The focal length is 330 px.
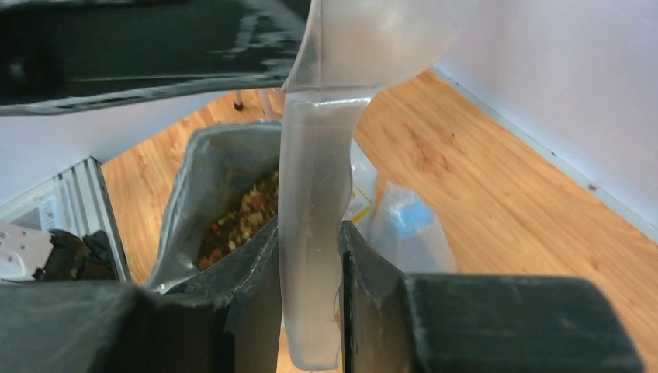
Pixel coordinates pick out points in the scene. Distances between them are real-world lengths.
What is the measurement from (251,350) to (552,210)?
1.877 feet

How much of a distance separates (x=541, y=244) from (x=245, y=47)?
1.796ft

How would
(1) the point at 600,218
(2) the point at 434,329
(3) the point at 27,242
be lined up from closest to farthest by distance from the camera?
(2) the point at 434,329
(3) the point at 27,242
(1) the point at 600,218

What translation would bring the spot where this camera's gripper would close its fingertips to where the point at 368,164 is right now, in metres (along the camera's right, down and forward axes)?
(0.050, -0.039, 0.198)

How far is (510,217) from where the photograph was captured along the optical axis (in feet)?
1.709

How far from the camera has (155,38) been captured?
0.082 meters

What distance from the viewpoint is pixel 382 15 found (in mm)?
111

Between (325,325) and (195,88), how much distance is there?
0.112m

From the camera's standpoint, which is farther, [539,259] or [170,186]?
[170,186]

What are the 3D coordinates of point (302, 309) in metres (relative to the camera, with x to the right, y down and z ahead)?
(-0.010, 0.053, 0.142)

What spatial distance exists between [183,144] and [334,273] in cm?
67.5

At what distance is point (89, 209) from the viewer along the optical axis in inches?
26.48

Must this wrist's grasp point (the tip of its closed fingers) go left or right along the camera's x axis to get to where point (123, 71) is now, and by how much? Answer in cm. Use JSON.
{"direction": "left", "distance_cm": 4.6}

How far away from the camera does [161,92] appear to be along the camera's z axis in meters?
0.088

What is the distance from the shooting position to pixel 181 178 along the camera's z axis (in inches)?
11.60

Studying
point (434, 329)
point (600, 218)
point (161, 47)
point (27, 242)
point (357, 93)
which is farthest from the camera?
point (600, 218)

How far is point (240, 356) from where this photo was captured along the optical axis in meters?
0.073

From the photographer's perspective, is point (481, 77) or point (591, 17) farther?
point (481, 77)

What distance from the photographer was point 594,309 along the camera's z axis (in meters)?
0.032

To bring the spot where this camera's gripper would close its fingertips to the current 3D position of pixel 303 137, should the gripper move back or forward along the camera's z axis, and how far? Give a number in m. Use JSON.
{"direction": "back", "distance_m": 0.027}

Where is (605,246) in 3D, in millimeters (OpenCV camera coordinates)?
(405, 90, 477)

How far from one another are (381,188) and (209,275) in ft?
1.696

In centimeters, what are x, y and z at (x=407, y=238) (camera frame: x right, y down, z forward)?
(8.2, 5.3, 33.2)

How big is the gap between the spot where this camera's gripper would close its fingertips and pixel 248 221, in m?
0.321

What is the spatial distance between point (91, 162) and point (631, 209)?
1.014 meters

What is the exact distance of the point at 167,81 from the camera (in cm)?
8.7
